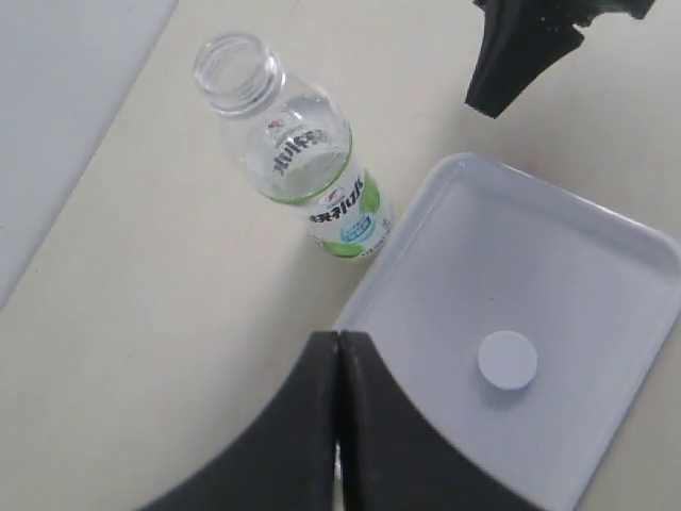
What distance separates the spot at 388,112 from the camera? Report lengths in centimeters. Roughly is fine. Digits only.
46
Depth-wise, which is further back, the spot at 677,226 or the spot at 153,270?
spot at 153,270
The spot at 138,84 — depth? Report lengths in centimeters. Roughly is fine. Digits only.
54
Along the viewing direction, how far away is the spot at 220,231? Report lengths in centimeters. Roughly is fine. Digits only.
46
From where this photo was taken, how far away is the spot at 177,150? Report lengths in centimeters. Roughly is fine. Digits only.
50
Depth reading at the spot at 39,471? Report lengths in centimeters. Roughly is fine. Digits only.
44
